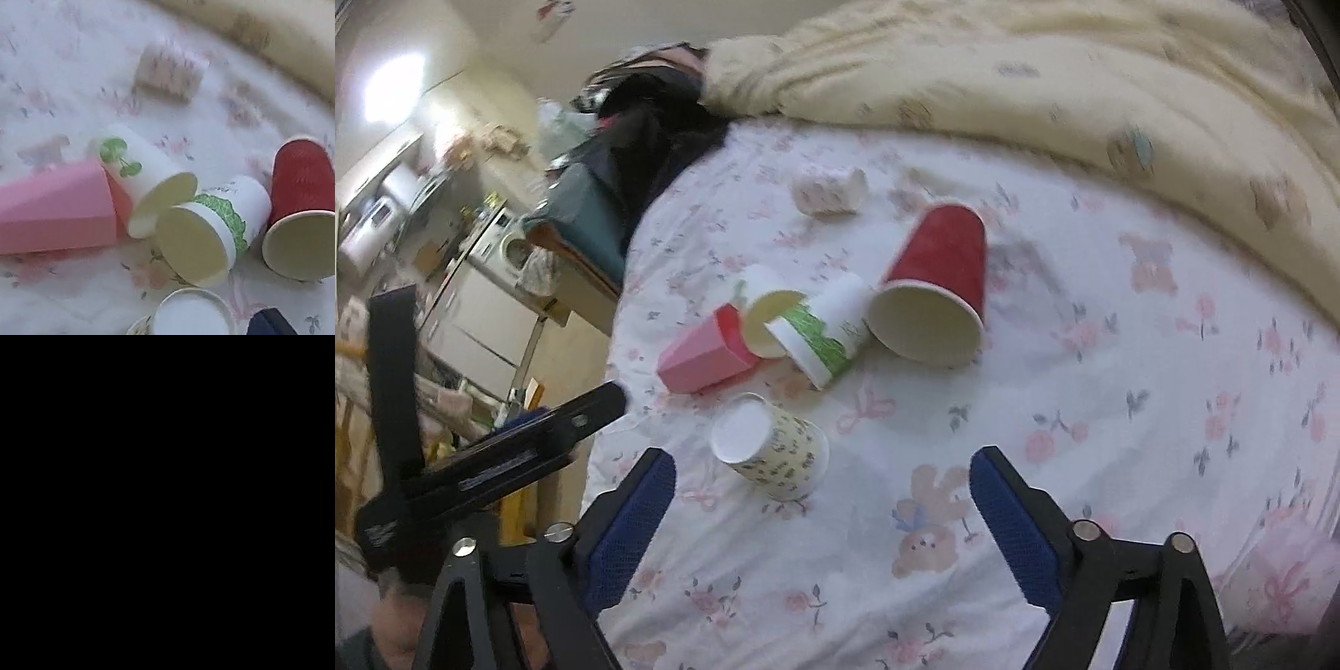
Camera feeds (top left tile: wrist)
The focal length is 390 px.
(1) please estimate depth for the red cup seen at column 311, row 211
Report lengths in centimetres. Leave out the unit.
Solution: 29.2
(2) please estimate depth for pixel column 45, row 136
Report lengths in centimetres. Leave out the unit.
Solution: 37.3
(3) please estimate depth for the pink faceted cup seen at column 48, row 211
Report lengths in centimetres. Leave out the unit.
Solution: 26.1
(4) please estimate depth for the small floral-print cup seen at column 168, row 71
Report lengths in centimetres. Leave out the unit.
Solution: 43.1
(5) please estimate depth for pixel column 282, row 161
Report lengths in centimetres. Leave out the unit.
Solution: 37.6
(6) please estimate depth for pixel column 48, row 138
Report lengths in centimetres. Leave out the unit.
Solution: 37.2
